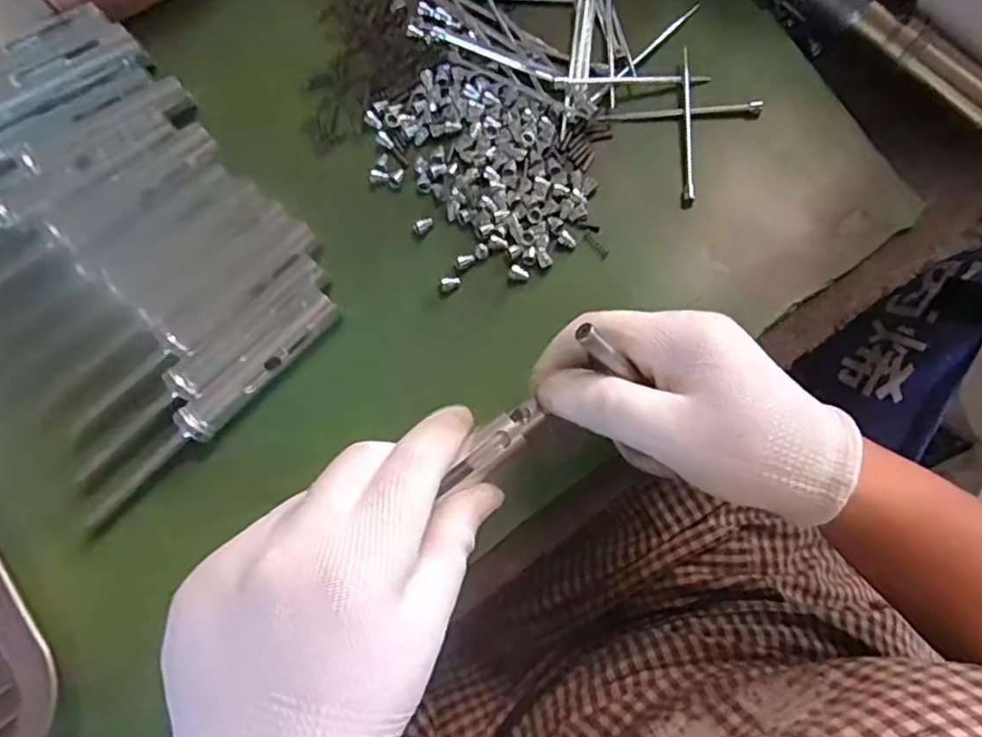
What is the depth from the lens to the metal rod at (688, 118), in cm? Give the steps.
Edge pixels: (688, 50), (688, 209)
True span parallel to the image plane ≈ 8.7 cm
Apparent span = 209 − 50 = 159 px
Focal length ≈ 620 px
Distance from the camera = focal length × true span / apparent span = 620 × 8.7 / 159 = 33.9 cm
